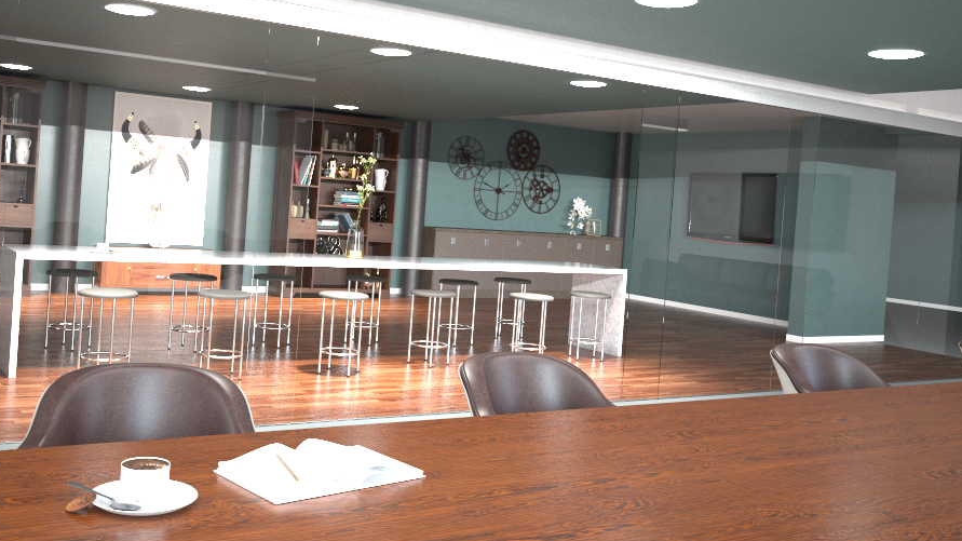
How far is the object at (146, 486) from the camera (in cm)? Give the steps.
Edges: (94, 490), (196, 490)
Real span ≈ 14.2 cm
Span in the image = 196 - 94 = 102 px
Focal length ≈ 960 px
Distance = focal length × real span / span in the image = 960 × 14.2 / 102 = 133.6 cm
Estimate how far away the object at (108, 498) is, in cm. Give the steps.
Edges: (67, 505), (139, 506)
Real span ≈ 9.8 cm
Span in the image = √((139 - 67)² + (506 - 505)²) = 72 px
Distance = focal length × real span / span in the image = 960 × 9.8 / 72 = 130.7 cm
